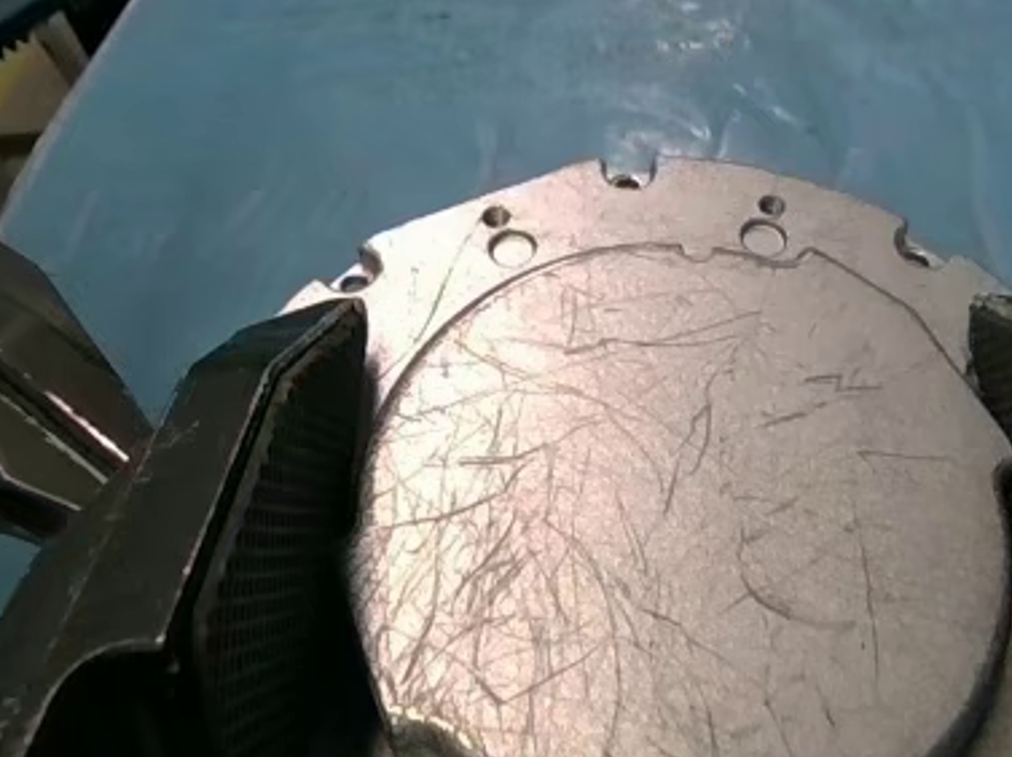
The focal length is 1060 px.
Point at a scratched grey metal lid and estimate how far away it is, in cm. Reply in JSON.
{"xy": [683, 581], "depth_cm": 7.6}
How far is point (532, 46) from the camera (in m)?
0.29
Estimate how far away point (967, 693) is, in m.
0.07
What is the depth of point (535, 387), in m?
0.09
